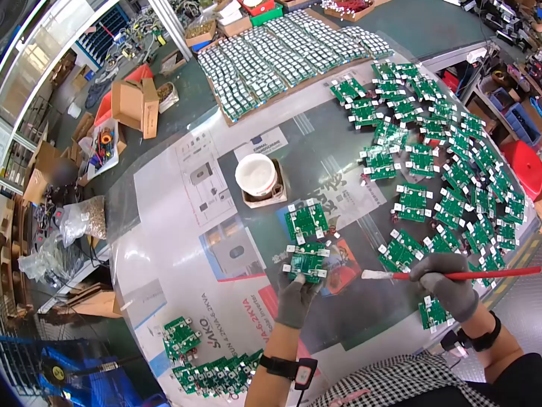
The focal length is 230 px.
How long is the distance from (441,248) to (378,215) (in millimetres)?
190

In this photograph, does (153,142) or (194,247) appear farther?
(153,142)

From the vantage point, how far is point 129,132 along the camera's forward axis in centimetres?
89.4

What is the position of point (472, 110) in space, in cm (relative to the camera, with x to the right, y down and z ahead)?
(137.4, -63.8, 102.7)

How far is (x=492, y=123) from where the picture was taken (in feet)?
3.037

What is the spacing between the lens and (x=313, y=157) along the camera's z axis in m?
0.622

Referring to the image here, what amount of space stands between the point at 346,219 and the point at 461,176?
0.353m

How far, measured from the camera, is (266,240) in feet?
1.950

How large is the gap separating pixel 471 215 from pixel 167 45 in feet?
5.833

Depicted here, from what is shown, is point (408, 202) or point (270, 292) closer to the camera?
point (408, 202)

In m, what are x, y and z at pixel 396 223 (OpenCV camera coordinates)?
(0.311, 0.054, 0.514)

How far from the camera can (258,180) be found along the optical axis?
579 mm

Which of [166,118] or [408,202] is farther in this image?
[166,118]

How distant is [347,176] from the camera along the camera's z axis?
0.578m

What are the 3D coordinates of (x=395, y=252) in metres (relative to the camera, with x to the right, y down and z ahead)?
(0.288, 0.118, 0.472)

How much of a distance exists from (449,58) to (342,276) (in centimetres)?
103.0

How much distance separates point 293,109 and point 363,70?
0.298m

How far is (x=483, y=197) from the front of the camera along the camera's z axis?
0.426 metres

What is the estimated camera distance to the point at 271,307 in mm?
543

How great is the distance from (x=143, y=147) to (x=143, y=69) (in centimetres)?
43.9

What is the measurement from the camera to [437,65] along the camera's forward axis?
0.626 m
